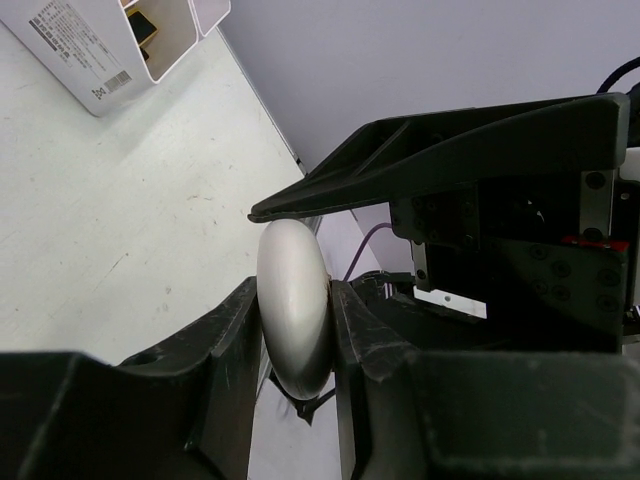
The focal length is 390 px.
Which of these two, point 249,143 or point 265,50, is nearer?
point 249,143

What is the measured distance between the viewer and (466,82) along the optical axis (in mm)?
557

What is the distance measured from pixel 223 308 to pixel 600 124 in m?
0.12

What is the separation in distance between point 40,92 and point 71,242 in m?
0.11

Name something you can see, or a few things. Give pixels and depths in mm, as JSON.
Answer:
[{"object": "tray", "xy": [90, 60], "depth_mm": 282}, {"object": "compact", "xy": [292, 306], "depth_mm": 108}]

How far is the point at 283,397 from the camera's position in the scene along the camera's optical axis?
1.461 ft

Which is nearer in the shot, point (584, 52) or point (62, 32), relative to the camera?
point (62, 32)

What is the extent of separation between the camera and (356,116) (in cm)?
62.1

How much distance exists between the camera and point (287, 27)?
55.5 cm

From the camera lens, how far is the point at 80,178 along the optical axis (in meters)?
0.30

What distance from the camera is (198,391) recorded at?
0.214ft

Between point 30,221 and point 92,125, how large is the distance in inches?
3.99

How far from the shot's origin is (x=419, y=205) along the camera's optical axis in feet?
0.61

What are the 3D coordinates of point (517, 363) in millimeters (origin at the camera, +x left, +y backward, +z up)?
(-18, -33, -10)

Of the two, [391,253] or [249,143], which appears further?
[391,253]

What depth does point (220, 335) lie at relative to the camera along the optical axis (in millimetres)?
90

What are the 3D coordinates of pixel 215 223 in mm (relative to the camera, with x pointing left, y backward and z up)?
(104, -420, 22)

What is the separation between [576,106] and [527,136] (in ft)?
0.05
